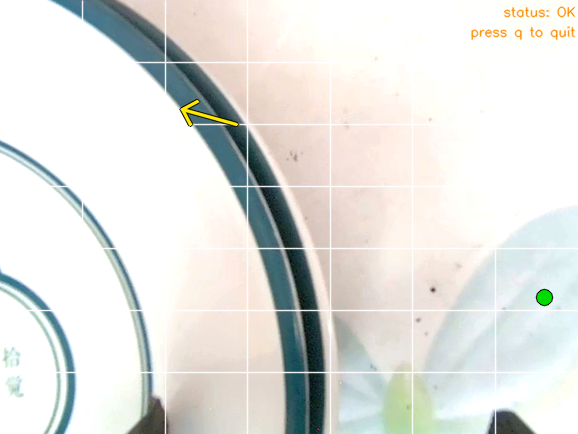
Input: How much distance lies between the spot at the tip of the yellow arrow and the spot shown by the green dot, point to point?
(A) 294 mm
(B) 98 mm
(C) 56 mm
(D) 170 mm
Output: B
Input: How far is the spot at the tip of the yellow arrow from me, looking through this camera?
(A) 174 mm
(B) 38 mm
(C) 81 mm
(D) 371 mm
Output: C
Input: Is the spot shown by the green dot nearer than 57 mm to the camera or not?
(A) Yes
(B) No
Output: B
